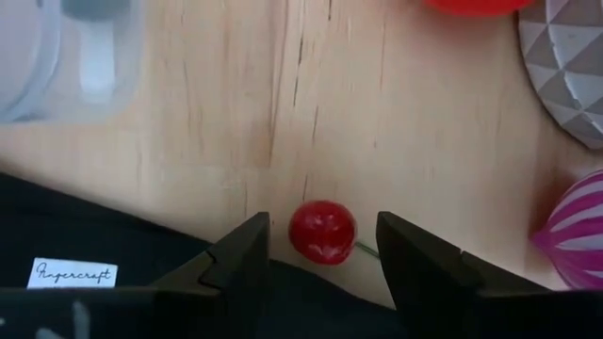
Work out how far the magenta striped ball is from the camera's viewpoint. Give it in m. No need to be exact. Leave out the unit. 0.10
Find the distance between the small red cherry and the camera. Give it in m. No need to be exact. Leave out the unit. 0.11
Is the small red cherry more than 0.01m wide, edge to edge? Yes.
